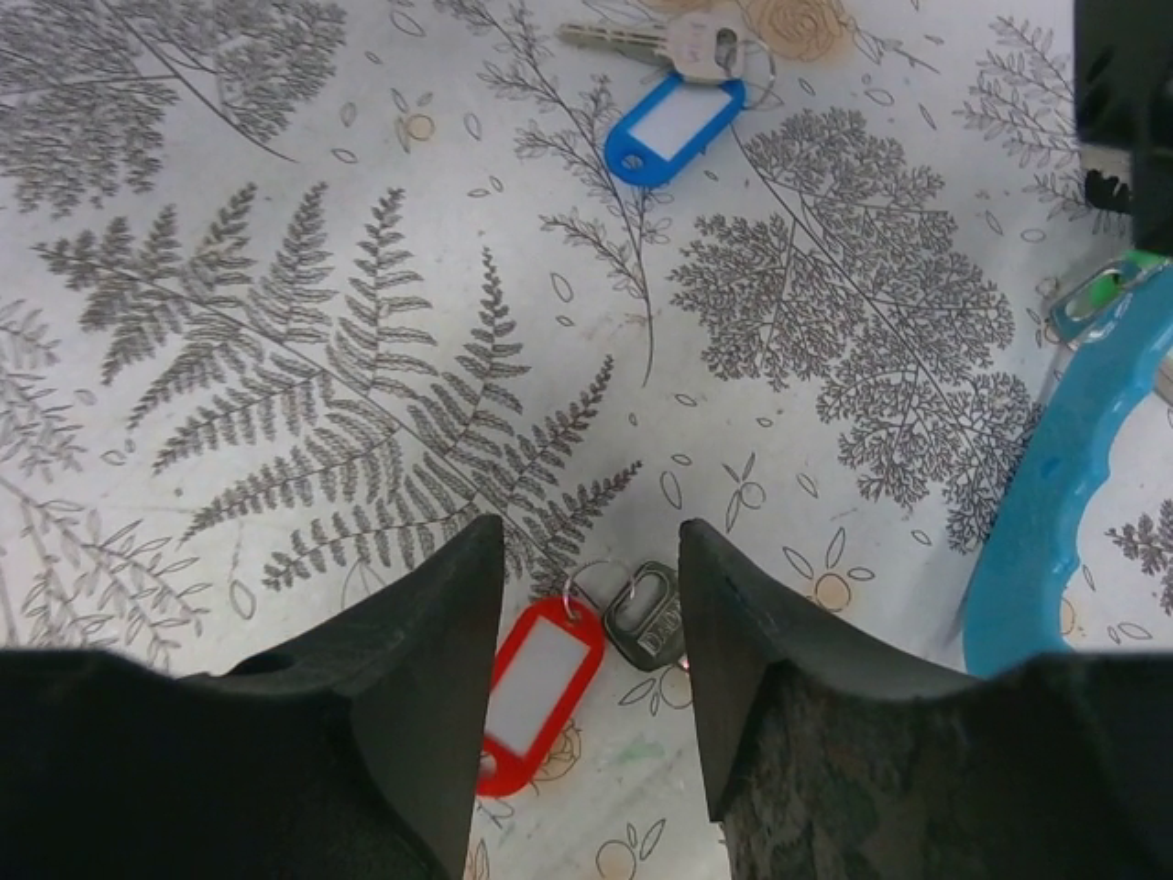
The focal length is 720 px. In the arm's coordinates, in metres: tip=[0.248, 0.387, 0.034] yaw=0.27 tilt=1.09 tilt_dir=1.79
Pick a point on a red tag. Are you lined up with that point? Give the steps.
Red tag: pixel (547, 664)
Going straight down, the gripper lands at: (581, 547)
Gap right in the image ≈ -0.009 m
Gap up in the image ≈ -0.028 m
Image right, in the arm's axes = (cos(yaw), sin(yaw)) = (cos(0.27), sin(0.27)) = (0.964, 0.267)
Image up, in the arm's axes = (-sin(yaw), cos(yaw)) = (-0.267, 0.964)
Move = gap right × image right + gap up × image up = -0.009 × (0.964, 0.267) + (-0.028) × (-0.267, 0.964) = (-0.001, -0.029) m
Goal = tip + move = (0.248, 0.387) + (-0.001, -0.029) = (0.247, 0.358) m
Distance to move = √((-0.001)² + (-0.029)²) = 0.029 m
Lined up (within 0.02 m)? 0.029 ≥ 0.02, so no
